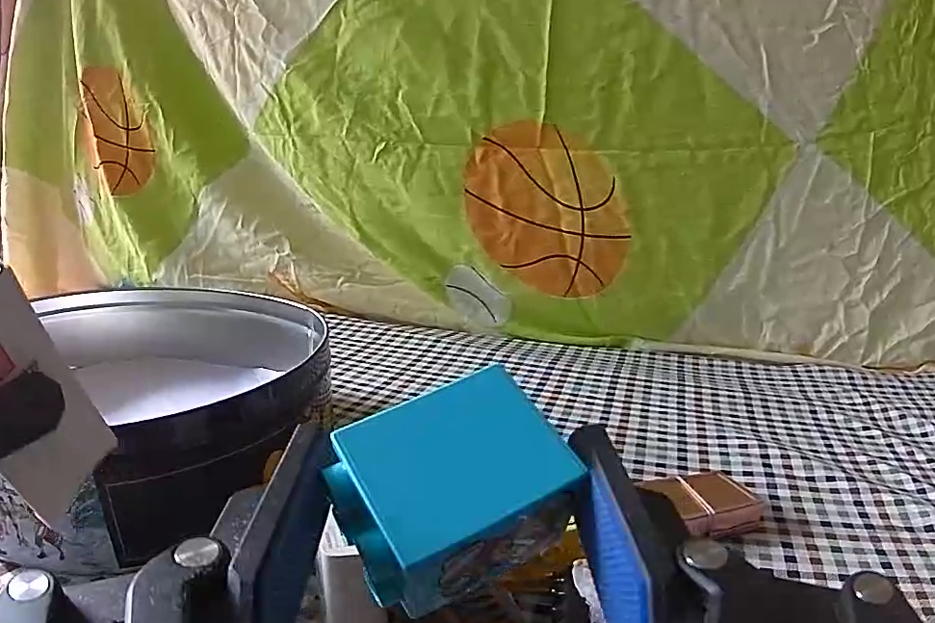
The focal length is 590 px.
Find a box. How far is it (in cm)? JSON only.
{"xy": [453, 485], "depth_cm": 10.0}
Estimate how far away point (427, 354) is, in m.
0.52
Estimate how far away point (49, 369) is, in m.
0.14
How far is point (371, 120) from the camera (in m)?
0.55
